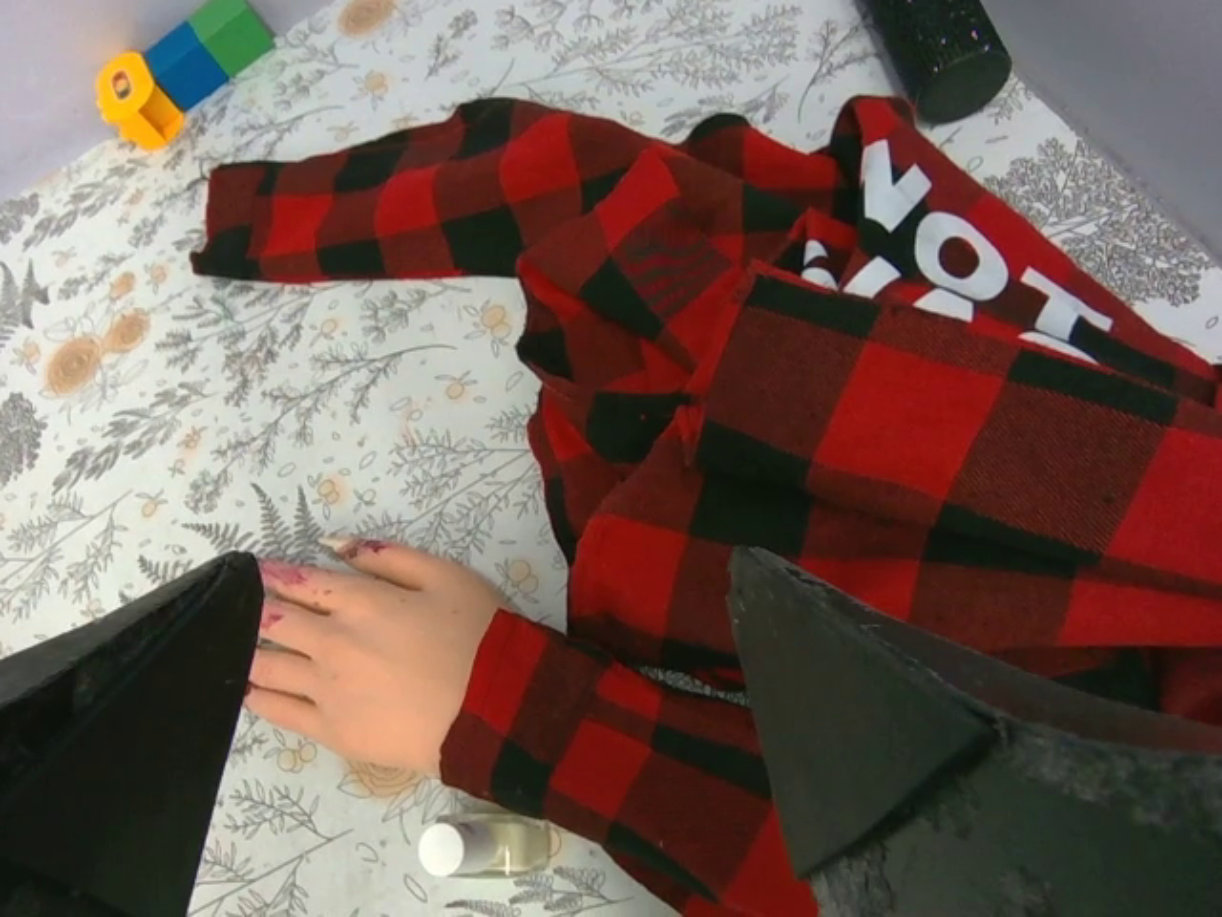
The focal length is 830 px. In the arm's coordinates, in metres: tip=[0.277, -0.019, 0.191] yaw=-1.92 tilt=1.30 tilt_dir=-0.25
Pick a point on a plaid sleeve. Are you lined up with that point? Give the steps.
Plaid sleeve: pixel (604, 753)
Going straight down, the gripper lands at: (634, 680)
Gap right in the picture ≈ -0.011 m
Gap up in the picture ≈ -0.022 m
Picture right, in the arm's axes = (cos(yaw), sin(yaw)) = (cos(-1.92), sin(-1.92)) = (-0.342, -0.940)
Picture up, in the arm's axes = (-sin(yaw), cos(yaw)) = (0.940, -0.342)
Move = gap right × picture right + gap up × picture up = -0.011 × (-0.342, -0.940) + (-0.022) × (0.940, -0.342) = (-0.017, 0.018) m
Target = tip + move = (0.277, -0.019) + (-0.017, 0.018) = (0.260, -0.001) m
Length of the move = √((-0.017)² + 0.018²) = 0.025 m
Lined up (within 0.02 m)? 0.025 ≥ 0.02, so no
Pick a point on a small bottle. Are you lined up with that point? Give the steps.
Small bottle: pixel (497, 841)
Going straight down, the gripper lands at: (634, 680)
Gap right in the picture ≈ -0.054 m
Gap up in the picture ≈ -0.048 m
Picture right, in the arm's axes = (cos(yaw), sin(yaw)) = (cos(-1.92), sin(-1.92)) = (-0.342, -0.940)
Picture up, in the arm's axes = (-sin(yaw), cos(yaw)) = (0.940, -0.342)
Move = gap right × picture right + gap up × picture up = -0.054 × (-0.342, -0.940) + (-0.048) × (0.940, -0.342) = (-0.027, 0.067) m
Target = tip + move = (0.277, -0.019) + (-0.027, 0.067) = (0.250, 0.048) m
Length of the move = √((-0.027)² + 0.067²) = 0.072 m
Lined up (within 0.02 m)? 0.072 ≥ 0.02, so no
